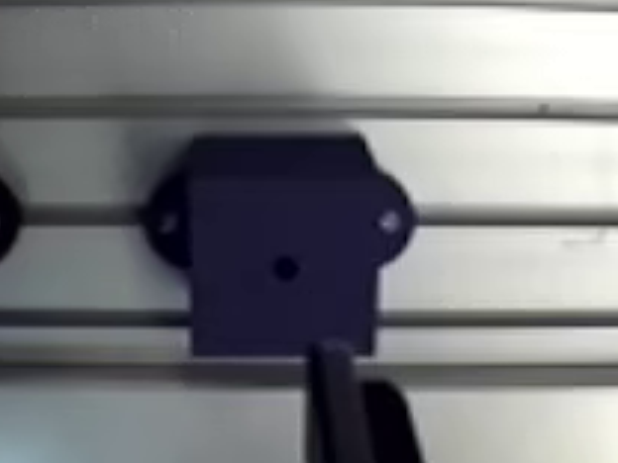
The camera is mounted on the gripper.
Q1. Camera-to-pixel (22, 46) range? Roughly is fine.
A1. 482 mm.

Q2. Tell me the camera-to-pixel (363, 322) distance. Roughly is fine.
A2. 453 mm.

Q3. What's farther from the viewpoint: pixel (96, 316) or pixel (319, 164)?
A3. Pixel (96, 316).

